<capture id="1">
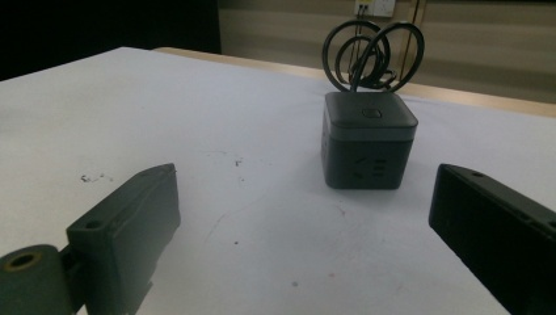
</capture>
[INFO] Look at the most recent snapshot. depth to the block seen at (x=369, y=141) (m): 0.194
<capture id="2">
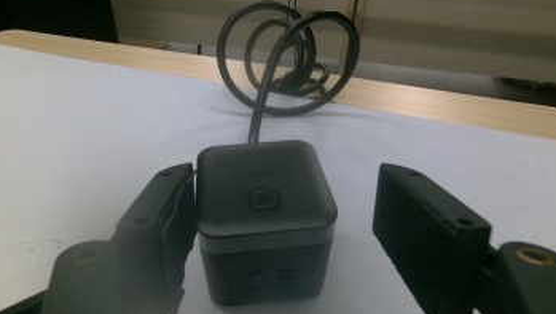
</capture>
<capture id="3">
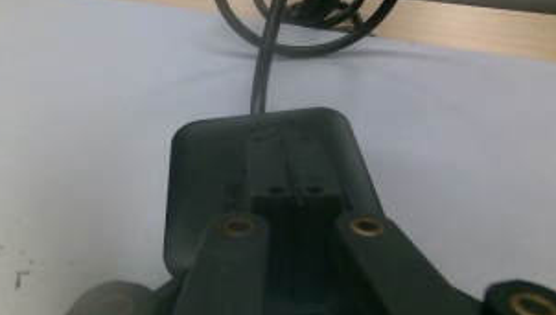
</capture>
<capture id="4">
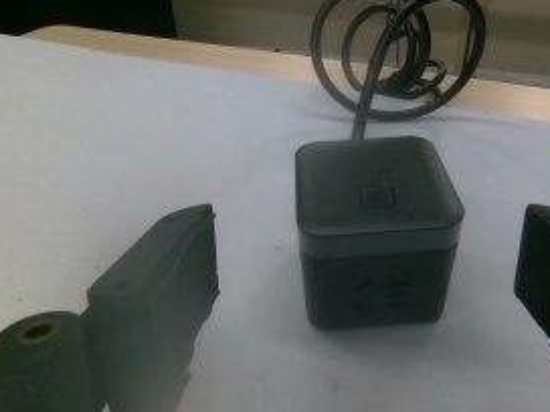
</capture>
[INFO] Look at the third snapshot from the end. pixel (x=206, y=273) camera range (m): 0.155
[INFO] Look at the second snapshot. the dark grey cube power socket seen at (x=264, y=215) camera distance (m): 0.141
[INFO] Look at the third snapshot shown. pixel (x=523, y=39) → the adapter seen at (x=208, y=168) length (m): 0.290
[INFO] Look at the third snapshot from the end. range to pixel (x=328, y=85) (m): 0.386
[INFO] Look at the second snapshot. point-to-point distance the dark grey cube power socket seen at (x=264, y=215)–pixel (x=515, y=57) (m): 1.478
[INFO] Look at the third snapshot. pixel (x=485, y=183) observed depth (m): 0.189
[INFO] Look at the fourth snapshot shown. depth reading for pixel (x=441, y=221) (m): 0.145
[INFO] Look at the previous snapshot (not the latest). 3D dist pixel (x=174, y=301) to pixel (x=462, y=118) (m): 0.196
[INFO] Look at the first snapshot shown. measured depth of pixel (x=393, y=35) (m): 1.305
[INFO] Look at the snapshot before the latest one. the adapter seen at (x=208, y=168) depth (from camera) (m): 0.099
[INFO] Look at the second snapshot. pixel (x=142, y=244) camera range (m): 0.072
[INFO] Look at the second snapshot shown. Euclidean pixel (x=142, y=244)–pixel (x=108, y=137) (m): 0.237
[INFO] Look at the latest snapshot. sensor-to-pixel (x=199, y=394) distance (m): 0.169
